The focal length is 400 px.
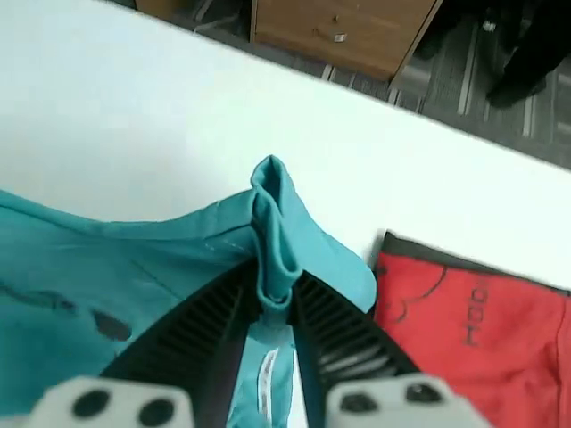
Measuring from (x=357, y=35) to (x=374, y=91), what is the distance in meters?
0.189

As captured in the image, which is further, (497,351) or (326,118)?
(326,118)

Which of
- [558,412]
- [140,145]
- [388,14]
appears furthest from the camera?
[388,14]

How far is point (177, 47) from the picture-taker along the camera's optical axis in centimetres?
43.2

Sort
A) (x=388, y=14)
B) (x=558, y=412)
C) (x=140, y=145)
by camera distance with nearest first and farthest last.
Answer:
(x=558, y=412) < (x=140, y=145) < (x=388, y=14)

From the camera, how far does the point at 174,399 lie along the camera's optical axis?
73 millimetres

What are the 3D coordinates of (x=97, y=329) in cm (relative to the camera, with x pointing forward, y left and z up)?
(28.2, 13.7, -8.0)

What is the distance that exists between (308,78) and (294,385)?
30.8 centimetres

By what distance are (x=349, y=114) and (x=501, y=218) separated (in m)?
0.185

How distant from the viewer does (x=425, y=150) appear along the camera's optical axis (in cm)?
41.9

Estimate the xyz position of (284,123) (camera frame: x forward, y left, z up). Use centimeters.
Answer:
(41.2, 1.0, 9.3)

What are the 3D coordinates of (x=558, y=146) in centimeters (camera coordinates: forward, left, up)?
(137.7, -89.9, 23.1)

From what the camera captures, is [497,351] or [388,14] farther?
[388,14]

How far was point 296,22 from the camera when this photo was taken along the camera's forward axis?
1305mm

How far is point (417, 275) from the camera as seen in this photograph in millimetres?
332

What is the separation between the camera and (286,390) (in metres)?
0.290

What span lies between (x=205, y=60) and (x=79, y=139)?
0.151m

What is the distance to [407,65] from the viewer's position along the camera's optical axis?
4.720ft

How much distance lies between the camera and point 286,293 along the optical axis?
0.126 m

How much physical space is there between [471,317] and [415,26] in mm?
1131

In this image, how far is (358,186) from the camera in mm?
394

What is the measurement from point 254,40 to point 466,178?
1.194m

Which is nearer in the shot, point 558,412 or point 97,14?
point 558,412
